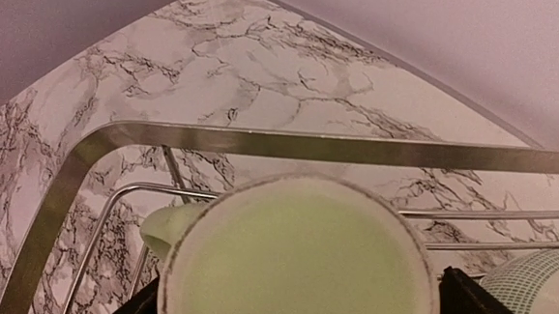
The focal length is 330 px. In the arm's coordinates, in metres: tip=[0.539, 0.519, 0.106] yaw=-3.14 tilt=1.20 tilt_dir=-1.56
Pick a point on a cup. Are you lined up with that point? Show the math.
Cup: pixel (295, 272)
Spot straight below the gripper: (305, 297)
Error right in the picture ~ -0.002 m
Error up in the picture ~ -0.004 m
Picture right, in the arm's axes = (cos(yaw), sin(yaw)) = (cos(-3.14), sin(-3.14)) = (-1.000, -0.002)
Picture up, in the arm's axes = (-sin(yaw), cos(yaw)) = (0.002, -1.000)
Move = error right * picture right + error up * picture up = -0.002 * (-1.000, -0.002) + (-0.004) * (0.002, -1.000) = (0.002, 0.004) m
Target = tip + move = (0.539, 0.519) + (0.002, 0.004) = (0.541, 0.523) m
Distance to move = sqrt(0.002**2 + 0.004**2) = 0.004 m
Lined up (within 0.02 m)? 0.004 < 0.02, so yes
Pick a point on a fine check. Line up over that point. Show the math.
Fine check: pixel (537, 286)
Spot straight below the gripper: (305, 297)
Error right in the picture ~ 0.098 m
Error up in the picture ~ -0.003 m
Picture right, in the arm's axes = (cos(yaw), sin(yaw)) = (cos(-3.14), sin(-3.14)) = (-1.000, -0.002)
Picture up, in the arm's axes = (-sin(yaw), cos(yaw)) = (0.002, -1.000)
Move = error right * picture right + error up * picture up = 0.098 * (-1.000, -0.002) + (-0.003) * (0.002, -1.000) = (-0.098, 0.003) m
Target = tip + move = (0.539, 0.519) + (-0.098, 0.003) = (0.441, 0.522) m
Distance to move = sqrt((-0.098)**2 + 0.003**2) = 0.098 m
Lined up before moving (within 0.02 m)? 0.098 >= 0.02, so no
